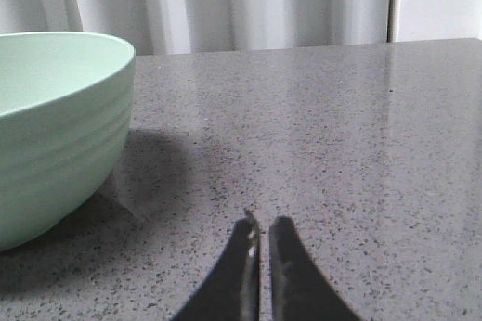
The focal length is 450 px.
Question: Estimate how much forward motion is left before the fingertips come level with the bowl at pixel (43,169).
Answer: 0.097 m

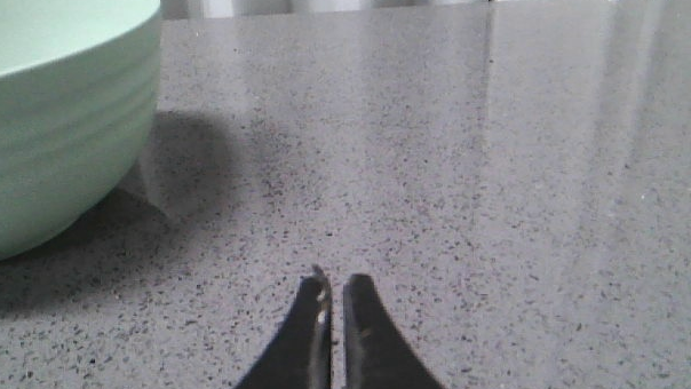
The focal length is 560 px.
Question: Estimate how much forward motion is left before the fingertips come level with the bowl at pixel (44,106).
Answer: 0.096 m

